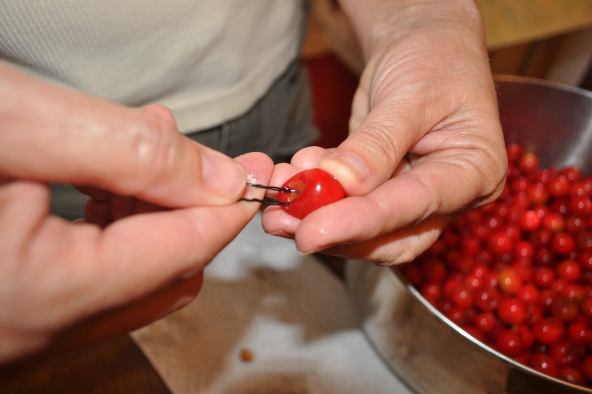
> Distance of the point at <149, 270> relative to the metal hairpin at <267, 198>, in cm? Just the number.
5.6
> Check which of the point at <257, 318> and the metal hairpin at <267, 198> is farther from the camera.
point at <257, 318>
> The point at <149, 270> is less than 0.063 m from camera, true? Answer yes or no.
No
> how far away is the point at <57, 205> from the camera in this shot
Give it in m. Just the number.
0.259
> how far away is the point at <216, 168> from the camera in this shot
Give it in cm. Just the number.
15.9
